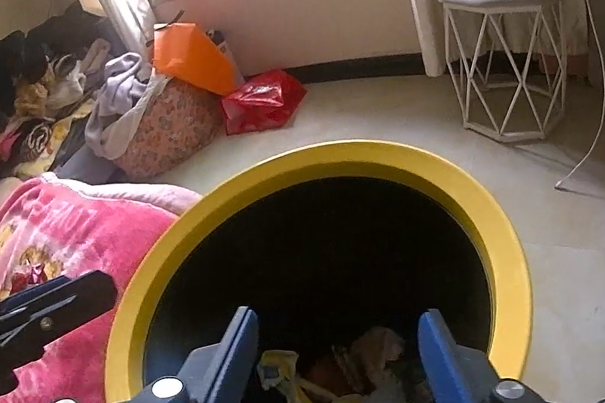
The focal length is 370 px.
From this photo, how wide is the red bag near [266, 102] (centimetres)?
36.7 cm.
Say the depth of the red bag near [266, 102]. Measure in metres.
1.413 m.
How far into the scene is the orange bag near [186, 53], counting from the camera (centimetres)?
132.5 cm.
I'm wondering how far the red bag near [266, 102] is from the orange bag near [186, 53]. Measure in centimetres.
42.2 cm.
